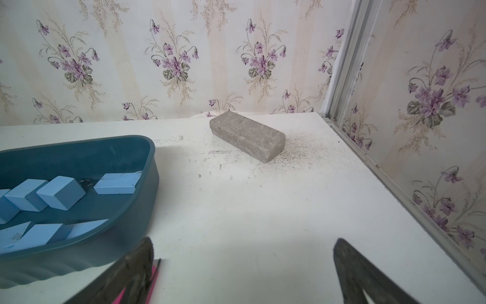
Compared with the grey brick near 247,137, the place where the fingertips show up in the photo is lower.
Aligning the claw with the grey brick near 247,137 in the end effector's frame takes 2mm right and 36mm down.
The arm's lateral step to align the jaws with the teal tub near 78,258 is 167mm left.
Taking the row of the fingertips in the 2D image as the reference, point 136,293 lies below it.
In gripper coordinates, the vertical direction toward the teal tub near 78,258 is down.
